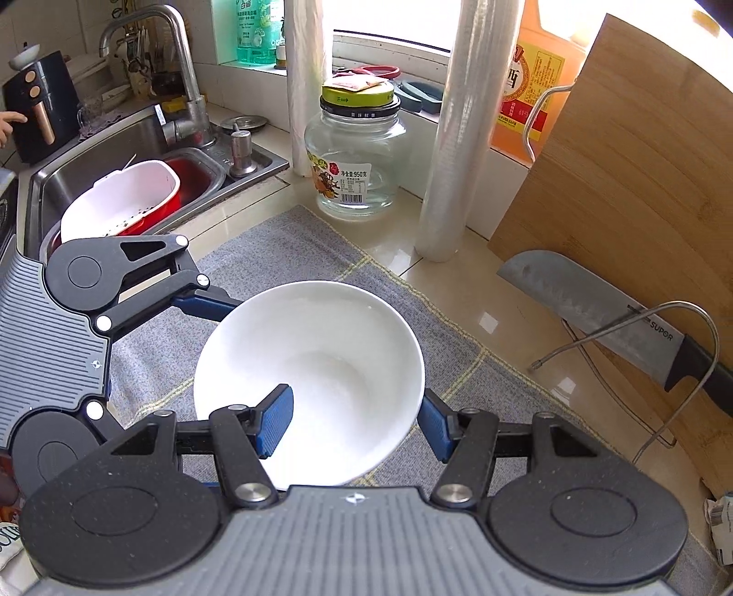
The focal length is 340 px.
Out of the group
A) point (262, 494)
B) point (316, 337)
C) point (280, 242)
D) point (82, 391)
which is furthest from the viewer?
point (280, 242)

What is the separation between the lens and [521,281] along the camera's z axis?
0.263m

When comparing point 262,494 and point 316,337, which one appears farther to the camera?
point 316,337

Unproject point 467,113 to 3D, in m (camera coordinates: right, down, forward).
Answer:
(0.087, -0.154, 0.218)

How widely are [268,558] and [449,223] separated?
0.312 m

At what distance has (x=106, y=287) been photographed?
0.124 m

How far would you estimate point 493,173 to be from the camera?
1.024ft

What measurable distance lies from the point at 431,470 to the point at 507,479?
6.0 cm

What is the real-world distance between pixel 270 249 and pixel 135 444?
0.962 feet

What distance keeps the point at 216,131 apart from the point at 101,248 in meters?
0.516

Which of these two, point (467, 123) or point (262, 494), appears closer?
point (262, 494)

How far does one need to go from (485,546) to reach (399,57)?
0.558 meters

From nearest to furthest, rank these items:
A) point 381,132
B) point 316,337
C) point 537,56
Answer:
point 316,337 → point 537,56 → point 381,132

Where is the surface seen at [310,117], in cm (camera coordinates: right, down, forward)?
(-5.3, -23.8, 36.0)

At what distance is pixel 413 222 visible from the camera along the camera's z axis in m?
0.381

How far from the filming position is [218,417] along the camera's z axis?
0.291 feet

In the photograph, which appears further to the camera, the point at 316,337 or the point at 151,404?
the point at 151,404

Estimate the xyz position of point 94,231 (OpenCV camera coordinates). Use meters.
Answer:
(-0.391, -0.125, 0.392)

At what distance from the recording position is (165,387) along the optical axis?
248mm

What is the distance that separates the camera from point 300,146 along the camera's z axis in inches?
15.52

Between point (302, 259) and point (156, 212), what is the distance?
22.2cm

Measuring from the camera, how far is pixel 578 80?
17.3 centimetres

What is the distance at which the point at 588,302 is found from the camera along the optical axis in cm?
21.9
